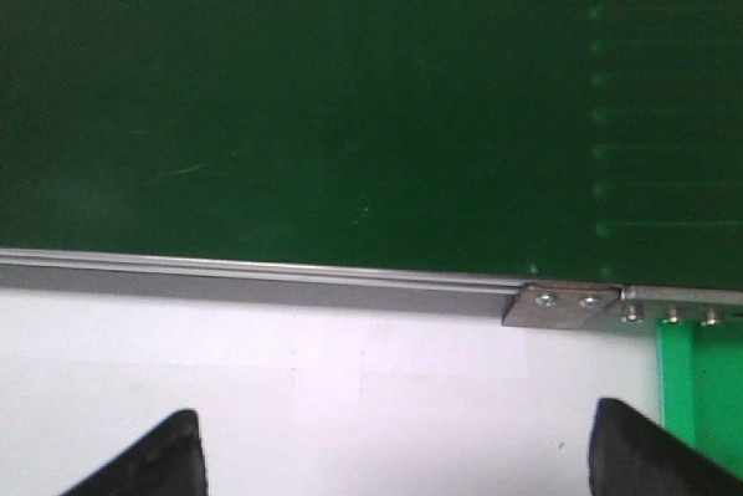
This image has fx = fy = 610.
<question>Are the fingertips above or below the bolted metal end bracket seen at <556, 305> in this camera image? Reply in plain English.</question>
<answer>The fingertips appear below the bolted metal end bracket seen at <556, 305> in the camera image.</answer>
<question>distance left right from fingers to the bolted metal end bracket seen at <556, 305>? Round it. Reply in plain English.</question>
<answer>The lateral move that lines the hand up with the bolted metal end bracket seen at <556, 305> is 0.06 metres to the right.</answer>
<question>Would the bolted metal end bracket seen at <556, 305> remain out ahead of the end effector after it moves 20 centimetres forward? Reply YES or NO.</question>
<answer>NO.</answer>
